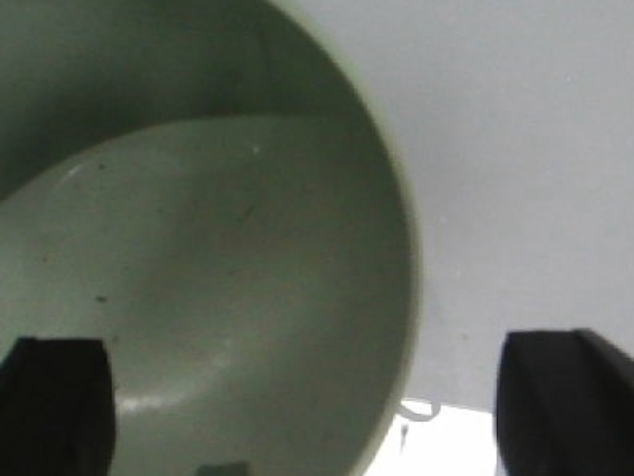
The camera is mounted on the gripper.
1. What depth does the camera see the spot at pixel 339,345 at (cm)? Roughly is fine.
around 19 cm
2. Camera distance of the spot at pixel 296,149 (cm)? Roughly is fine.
around 20 cm
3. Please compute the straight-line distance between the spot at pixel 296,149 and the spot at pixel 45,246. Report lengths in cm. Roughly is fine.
around 7 cm
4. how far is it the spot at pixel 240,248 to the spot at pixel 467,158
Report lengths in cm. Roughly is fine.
around 7 cm
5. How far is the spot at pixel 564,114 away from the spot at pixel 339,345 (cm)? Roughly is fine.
around 9 cm
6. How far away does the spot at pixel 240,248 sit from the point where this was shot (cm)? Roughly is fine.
around 21 cm
